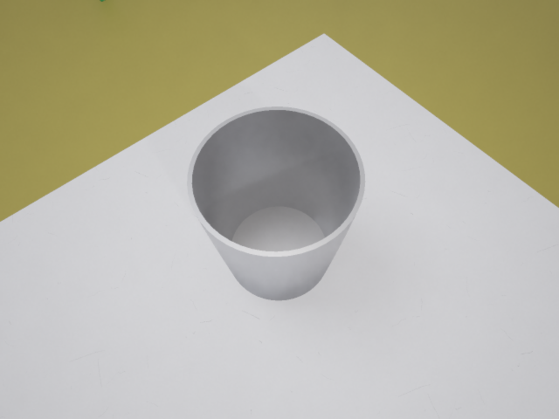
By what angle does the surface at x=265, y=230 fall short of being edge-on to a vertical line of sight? 90 degrees
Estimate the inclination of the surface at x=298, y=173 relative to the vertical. 4 degrees
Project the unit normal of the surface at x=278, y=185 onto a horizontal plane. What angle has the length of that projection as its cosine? 4 degrees
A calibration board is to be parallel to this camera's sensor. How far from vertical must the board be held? 62 degrees
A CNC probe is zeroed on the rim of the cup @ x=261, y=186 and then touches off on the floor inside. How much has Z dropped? 4.4 in
